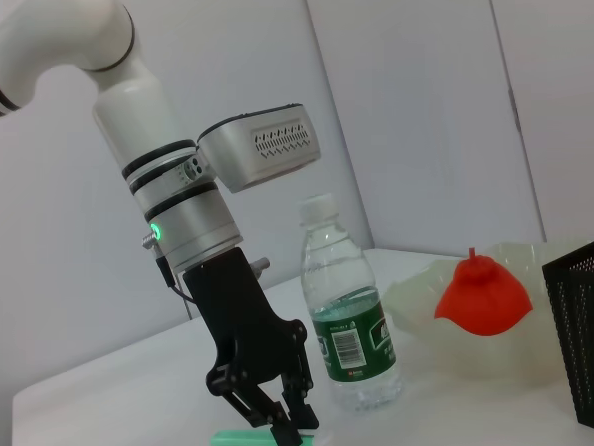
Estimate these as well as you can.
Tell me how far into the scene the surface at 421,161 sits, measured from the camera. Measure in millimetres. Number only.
860
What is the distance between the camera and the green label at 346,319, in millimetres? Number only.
476
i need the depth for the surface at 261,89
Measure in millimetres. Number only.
979
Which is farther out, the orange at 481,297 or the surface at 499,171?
surface at 499,171
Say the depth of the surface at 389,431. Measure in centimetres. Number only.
45.2
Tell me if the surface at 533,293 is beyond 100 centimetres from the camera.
no
